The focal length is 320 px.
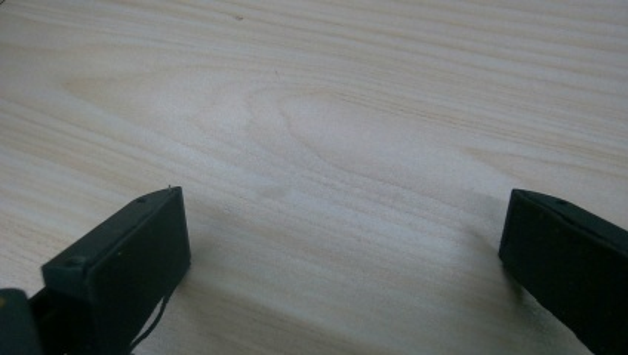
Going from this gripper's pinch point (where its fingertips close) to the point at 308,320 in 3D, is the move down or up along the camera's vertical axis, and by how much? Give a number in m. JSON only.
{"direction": "down", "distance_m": 0.035}

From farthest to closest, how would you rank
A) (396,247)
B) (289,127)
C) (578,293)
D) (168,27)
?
(168,27), (289,127), (396,247), (578,293)

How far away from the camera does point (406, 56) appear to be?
13.9cm

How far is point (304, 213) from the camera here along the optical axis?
10.9 cm

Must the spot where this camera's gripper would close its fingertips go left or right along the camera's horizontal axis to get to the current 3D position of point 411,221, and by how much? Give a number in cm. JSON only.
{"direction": "right", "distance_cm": 2.3}

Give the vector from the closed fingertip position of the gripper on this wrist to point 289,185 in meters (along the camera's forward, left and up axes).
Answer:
(0.001, 0.017, 0.004)

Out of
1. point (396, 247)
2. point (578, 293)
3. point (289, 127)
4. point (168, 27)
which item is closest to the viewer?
point (578, 293)

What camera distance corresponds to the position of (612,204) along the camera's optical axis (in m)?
0.107

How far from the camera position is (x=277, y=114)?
12.7cm

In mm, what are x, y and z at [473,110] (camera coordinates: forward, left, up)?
(125, -62, 26)

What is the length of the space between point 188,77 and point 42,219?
75 millimetres

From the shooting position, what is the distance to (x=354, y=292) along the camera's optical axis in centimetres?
9.7

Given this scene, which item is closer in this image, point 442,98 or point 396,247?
point 396,247

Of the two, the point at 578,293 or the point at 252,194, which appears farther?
the point at 252,194

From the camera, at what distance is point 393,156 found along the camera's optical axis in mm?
117

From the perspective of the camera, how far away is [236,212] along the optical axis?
0.110 meters

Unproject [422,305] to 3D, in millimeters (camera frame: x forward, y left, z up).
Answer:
(95, -32, -38)

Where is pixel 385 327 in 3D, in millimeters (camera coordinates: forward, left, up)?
(93, -21, -44)

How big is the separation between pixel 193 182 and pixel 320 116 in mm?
54

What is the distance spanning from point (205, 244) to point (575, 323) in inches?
3.86

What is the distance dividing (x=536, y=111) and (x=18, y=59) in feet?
0.730

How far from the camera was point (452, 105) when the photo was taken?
12.6cm

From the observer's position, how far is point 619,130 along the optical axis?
0.393ft

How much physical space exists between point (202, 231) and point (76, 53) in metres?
0.109

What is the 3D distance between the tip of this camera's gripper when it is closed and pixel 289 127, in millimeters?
33

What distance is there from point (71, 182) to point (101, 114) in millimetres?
30

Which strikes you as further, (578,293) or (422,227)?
(422,227)
